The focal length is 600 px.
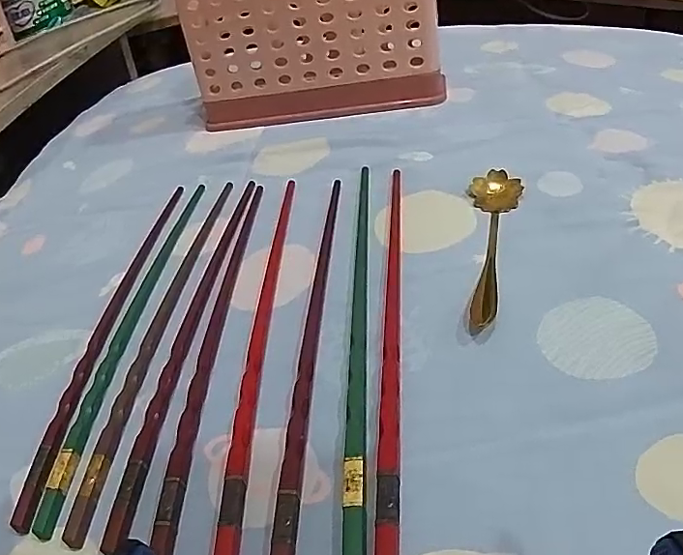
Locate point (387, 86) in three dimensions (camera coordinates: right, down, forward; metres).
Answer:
(0.030, -0.138, 0.417)

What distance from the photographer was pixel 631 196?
0.966 ft

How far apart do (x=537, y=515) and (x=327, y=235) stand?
17.9 centimetres

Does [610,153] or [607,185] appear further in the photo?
[610,153]

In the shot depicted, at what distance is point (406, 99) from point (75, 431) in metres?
0.313

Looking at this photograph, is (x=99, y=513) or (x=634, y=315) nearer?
(x=99, y=513)

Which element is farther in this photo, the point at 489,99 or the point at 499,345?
the point at 489,99

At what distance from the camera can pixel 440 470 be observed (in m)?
0.192

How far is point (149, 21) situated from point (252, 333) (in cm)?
63.6

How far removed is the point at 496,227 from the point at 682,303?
99 millimetres

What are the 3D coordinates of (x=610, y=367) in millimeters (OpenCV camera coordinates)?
(102, 32, 211)

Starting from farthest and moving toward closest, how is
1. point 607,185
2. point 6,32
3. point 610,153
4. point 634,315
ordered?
point 6,32 → point 610,153 → point 607,185 → point 634,315

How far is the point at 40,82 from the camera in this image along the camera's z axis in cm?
51.6

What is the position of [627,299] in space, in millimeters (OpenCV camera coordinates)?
(122, 6, 237)

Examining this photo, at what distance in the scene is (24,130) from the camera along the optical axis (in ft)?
1.823

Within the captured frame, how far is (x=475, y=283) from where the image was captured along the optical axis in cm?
26.1

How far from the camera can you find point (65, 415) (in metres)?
0.243

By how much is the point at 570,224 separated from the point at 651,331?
7.9 centimetres

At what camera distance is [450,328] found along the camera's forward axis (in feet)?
0.797

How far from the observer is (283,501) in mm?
189

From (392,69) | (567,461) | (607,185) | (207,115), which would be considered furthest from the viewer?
(207,115)

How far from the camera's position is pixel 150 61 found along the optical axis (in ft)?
2.787

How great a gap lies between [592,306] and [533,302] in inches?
1.00
